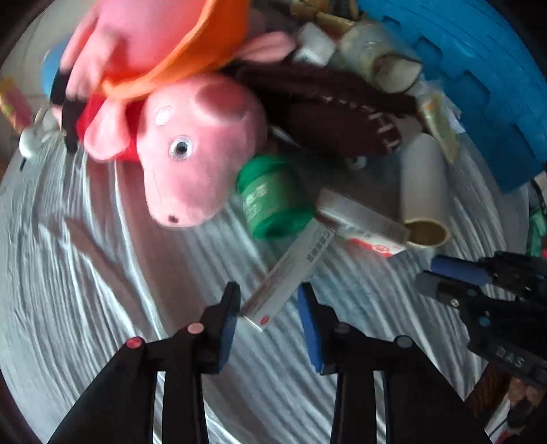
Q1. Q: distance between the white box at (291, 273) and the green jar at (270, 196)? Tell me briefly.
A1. Straight line: 4.2 centimeters.

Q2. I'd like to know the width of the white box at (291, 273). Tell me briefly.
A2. 1.7 centimeters or so.

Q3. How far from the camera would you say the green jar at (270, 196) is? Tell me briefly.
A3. Estimated at 10.2 centimeters.

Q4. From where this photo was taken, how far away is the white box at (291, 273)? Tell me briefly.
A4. I'd say 11.0 centimeters.

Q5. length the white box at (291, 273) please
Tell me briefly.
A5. close to 6.6 centimeters

